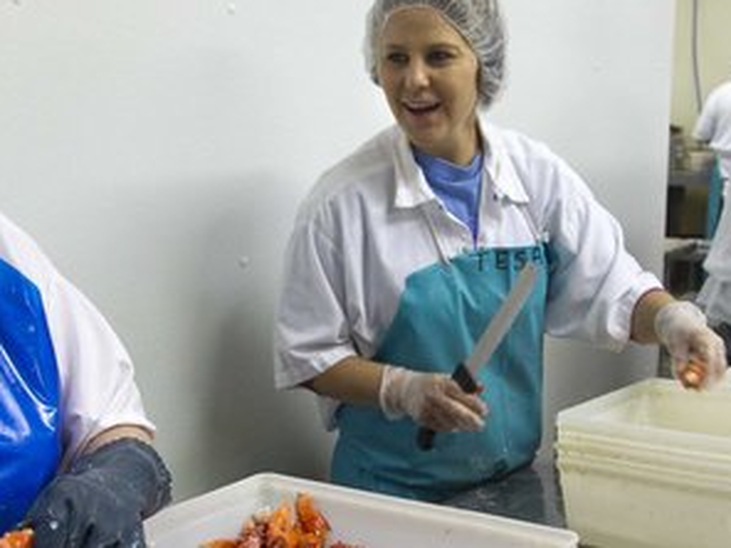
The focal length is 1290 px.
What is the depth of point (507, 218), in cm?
223.9
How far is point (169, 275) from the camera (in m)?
2.169
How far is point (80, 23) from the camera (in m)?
1.927
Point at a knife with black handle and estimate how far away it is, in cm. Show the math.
Pixel: (487, 341)
Edges: (421, 448), (534, 265)
Apparent size = √((534 - 421)² + (448 - 265)²) = 215 px
Real size ≈ 33.6 cm
Distance from the camera = focal length · real size / apparent size = 1290 · 33.6 / 215 = 201.6 cm
